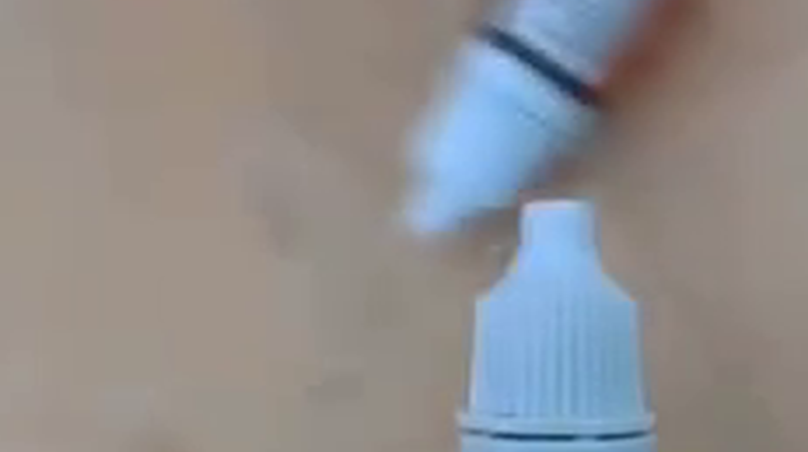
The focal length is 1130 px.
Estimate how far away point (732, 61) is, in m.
0.146
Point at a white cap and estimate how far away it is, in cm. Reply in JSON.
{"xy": [554, 418], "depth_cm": 9.6}
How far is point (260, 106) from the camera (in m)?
0.172
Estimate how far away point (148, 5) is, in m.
0.181
